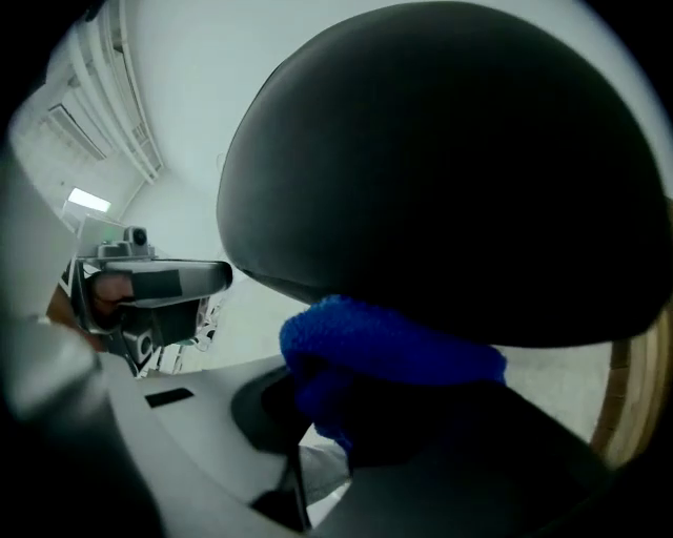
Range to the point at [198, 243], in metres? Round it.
2.9 metres.
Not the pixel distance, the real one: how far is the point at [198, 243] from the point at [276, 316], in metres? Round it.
3.4 metres.
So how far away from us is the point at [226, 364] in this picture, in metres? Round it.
1.2 metres.
